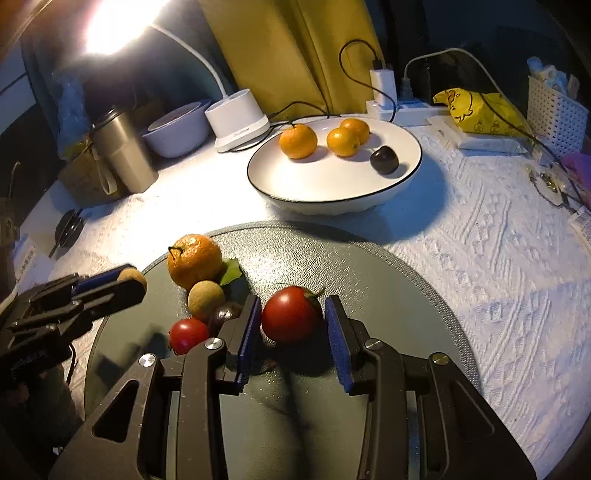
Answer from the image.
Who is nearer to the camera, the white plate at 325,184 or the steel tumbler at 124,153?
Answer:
The white plate, I think.
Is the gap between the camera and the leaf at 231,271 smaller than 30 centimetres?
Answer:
yes
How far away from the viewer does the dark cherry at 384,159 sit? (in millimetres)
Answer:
Depth: 186 millimetres.
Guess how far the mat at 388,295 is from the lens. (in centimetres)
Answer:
I'd estimate 12.8 centimetres.
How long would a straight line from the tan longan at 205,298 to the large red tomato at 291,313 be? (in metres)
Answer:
About 0.060 metres, straight-line.
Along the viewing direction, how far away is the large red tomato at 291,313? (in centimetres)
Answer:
Roughly 10.9 centimetres from the viewpoint.
